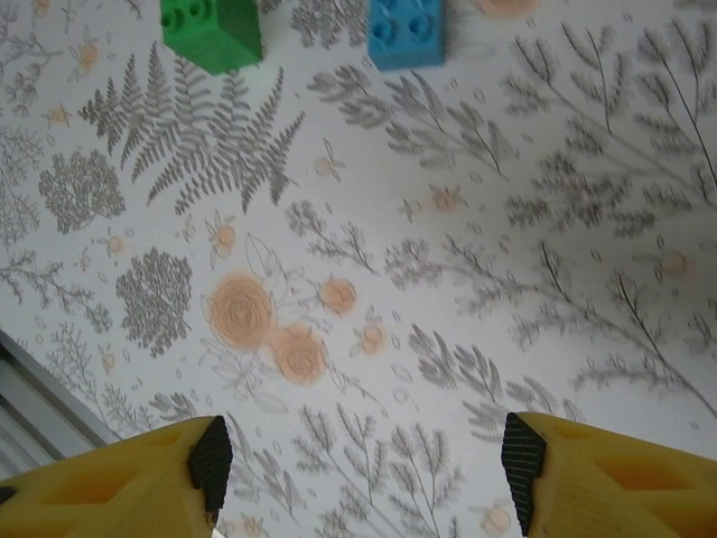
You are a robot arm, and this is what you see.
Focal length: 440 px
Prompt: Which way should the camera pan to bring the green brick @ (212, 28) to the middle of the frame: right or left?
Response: Left

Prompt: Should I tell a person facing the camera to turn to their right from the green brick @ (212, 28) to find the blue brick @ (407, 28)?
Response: No

